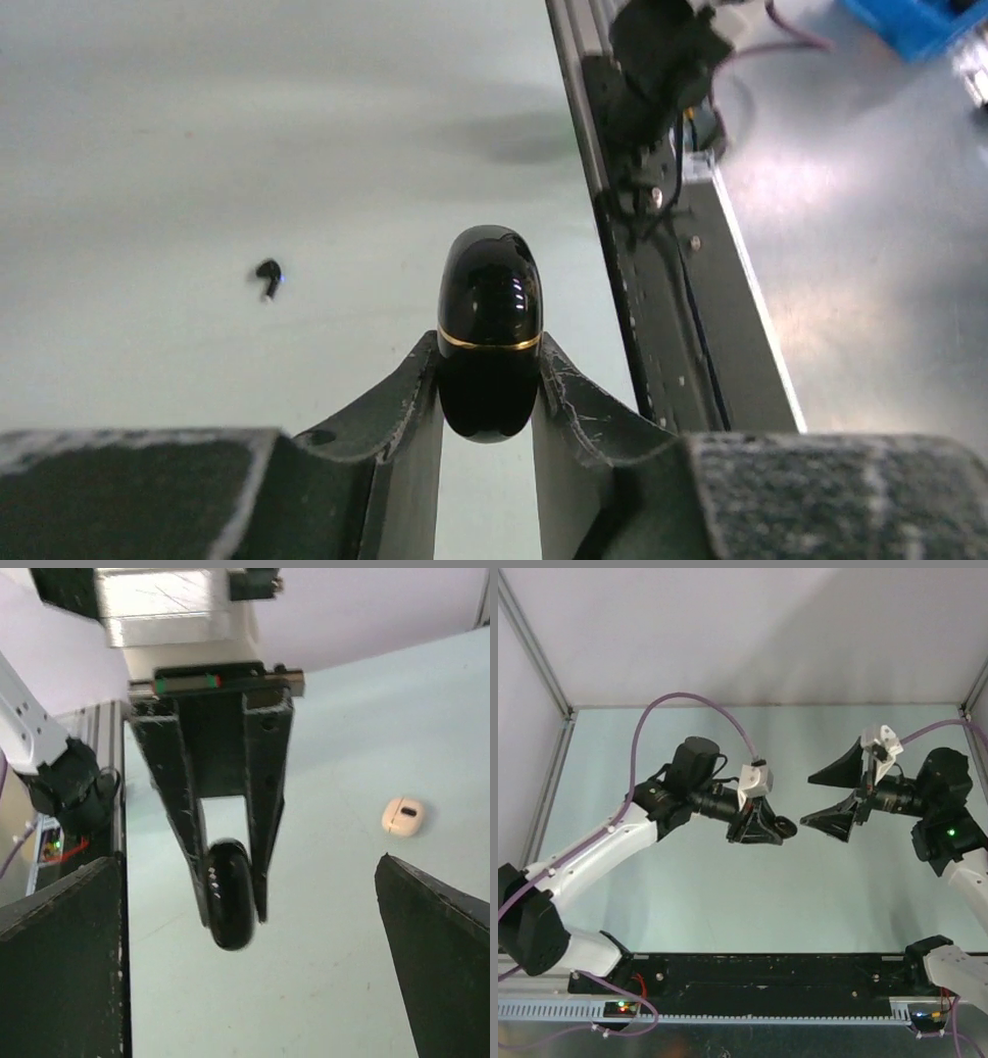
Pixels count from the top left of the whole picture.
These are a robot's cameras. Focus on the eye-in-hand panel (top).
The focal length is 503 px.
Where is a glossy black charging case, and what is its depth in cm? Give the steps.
Location: (489, 292)
Opposite edges: (437, 334), (541, 334)
Size in the image = 541 - 437 = 104 px
Real size ≈ 2.2 cm
Depth = focal length × real size / size in the image = 503 × 2.2 / 104 = 10.6 cm
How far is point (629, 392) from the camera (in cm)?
39.6
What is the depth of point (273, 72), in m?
0.475
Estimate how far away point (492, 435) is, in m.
0.118
